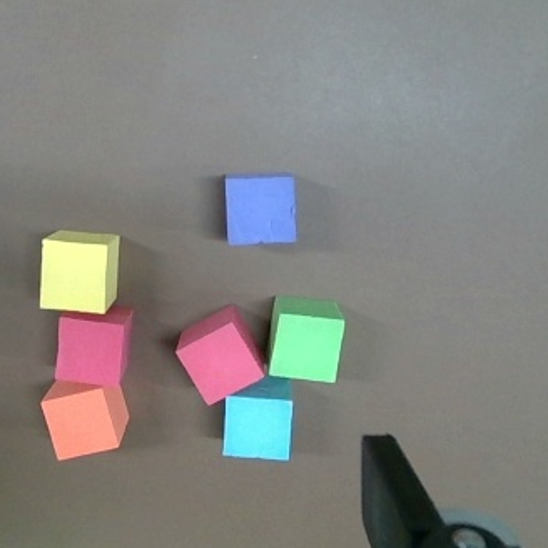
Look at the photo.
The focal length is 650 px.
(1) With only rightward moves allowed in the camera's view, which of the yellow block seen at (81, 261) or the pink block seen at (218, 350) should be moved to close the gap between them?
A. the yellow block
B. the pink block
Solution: A. the yellow block
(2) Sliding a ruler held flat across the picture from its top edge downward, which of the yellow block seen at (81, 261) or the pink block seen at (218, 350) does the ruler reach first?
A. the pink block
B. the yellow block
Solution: B. the yellow block
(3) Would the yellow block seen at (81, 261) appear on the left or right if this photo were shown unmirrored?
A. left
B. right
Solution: A. left
